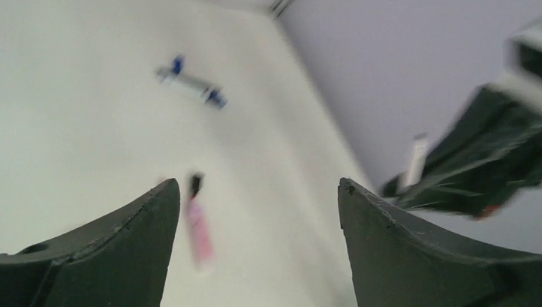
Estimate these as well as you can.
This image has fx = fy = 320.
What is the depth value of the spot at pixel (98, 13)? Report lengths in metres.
0.500 metres
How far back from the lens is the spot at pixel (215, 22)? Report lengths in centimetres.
68.4 centimetres
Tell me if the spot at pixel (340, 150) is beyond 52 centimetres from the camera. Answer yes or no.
yes
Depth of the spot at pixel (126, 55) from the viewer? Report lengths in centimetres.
49.5 centimetres
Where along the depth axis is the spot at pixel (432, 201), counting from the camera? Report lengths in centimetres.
27.6 centimetres
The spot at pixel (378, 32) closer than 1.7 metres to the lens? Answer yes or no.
yes
